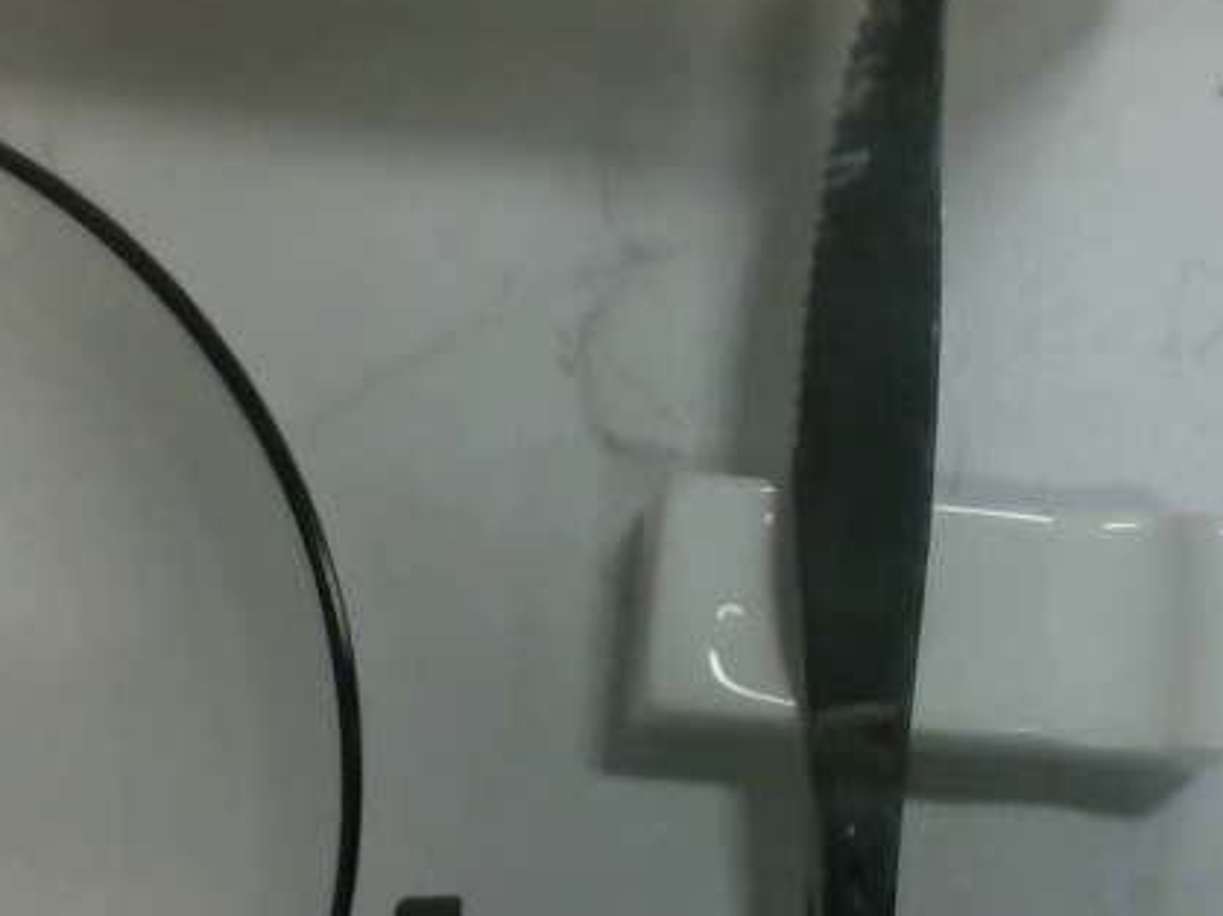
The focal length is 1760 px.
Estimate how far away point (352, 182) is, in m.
0.239
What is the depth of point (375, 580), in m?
0.228
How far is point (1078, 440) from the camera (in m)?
0.232
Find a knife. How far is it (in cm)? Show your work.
Location: (873, 329)
Endpoints: (800, 581), (922, 587)
Size in pixels = √((922 − 800)² + (587 − 581)²) = 122 px
Physical size ≈ 1.4 cm
Depth = focal length × physical size / size in pixels = 1760 × 1.4 / 122 = 20.2 cm
